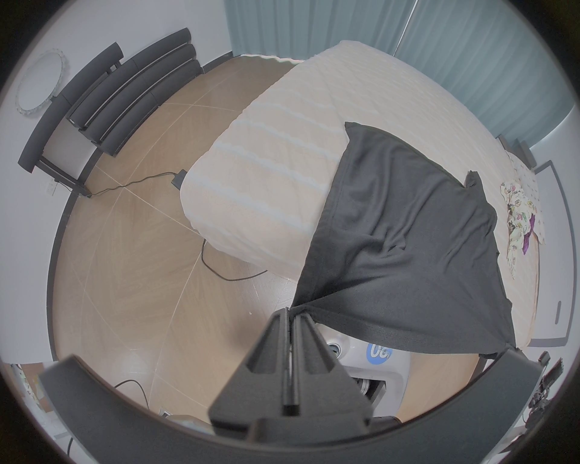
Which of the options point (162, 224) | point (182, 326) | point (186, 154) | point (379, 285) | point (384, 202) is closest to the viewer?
point (379, 285)

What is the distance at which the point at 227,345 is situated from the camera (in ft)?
1.818

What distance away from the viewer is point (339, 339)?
348 millimetres

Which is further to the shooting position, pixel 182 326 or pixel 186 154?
pixel 186 154

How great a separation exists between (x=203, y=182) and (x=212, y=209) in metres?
0.052

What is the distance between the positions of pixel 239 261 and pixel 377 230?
558mm

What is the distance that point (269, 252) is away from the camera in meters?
0.268

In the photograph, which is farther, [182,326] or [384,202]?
[182,326]

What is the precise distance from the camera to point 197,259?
63.4cm

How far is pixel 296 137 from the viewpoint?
28.1 cm

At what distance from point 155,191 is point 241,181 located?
831 millimetres

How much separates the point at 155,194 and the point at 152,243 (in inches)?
11.06

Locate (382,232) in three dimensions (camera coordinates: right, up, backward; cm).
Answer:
(14.7, 0.0, -22.5)

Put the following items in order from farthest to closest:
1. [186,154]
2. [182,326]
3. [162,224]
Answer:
[186,154], [162,224], [182,326]

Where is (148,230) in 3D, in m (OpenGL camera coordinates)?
(-0.734, 0.008, -0.651)

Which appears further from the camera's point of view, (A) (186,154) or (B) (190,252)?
(A) (186,154)

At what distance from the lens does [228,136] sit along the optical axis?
268mm

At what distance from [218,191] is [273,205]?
96 millimetres

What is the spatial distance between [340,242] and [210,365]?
78.9cm

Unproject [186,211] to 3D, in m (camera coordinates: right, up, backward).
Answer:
(-0.207, 0.042, -0.283)

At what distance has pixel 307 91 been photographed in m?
0.324

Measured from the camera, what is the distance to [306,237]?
0.781 ft

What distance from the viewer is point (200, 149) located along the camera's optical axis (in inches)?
30.63
